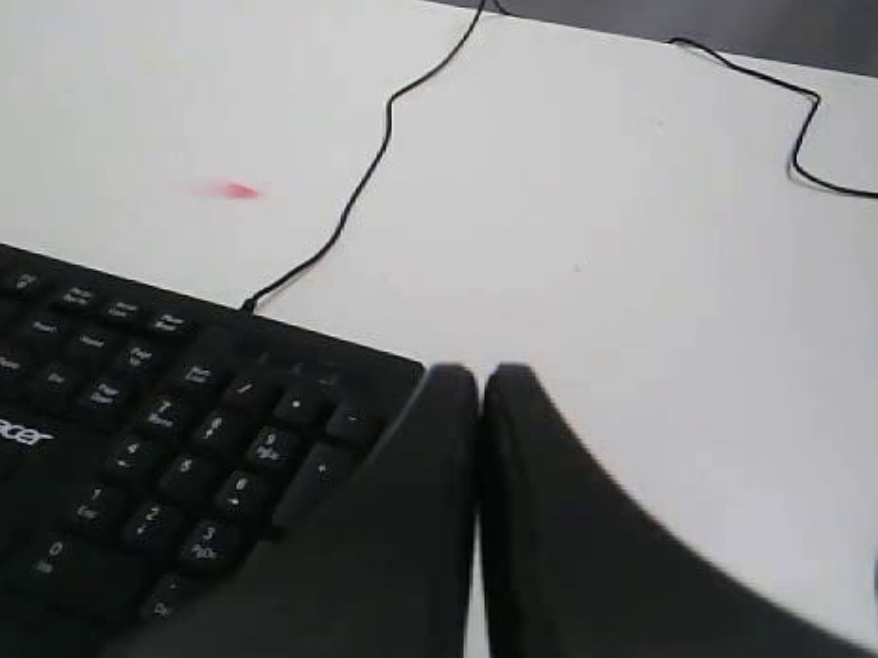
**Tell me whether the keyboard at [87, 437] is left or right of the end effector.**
left

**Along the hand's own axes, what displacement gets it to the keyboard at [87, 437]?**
left 0.122 m, down 0.097 m and forward 0.157 m

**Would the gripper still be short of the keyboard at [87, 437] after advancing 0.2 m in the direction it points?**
no

